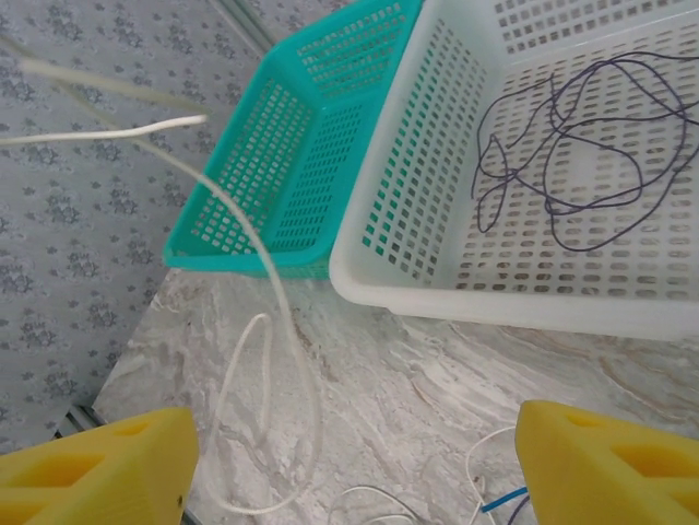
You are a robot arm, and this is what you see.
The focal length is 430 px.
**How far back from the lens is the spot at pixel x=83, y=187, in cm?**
64.2

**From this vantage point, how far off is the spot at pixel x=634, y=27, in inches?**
14.4

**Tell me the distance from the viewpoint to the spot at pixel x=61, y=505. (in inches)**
2.2

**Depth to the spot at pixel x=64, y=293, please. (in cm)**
63.7

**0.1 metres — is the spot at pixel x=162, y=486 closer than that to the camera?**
yes

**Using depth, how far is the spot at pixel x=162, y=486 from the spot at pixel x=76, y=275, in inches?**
27.0

